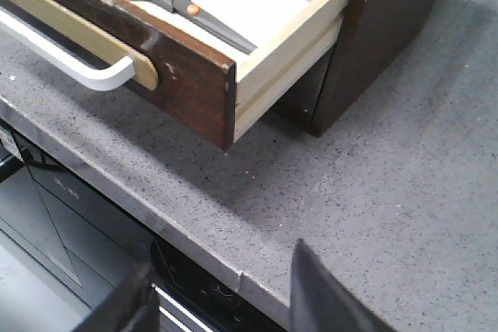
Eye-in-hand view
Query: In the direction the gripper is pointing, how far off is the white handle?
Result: 19.9 cm
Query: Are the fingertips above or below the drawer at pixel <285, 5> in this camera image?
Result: below
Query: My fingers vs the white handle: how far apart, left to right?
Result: left: 7.8 cm
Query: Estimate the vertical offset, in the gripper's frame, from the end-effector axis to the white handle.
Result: up: 2.2 cm
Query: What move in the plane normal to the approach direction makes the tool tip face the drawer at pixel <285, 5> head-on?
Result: right: 5.4 cm, up: 6.6 cm
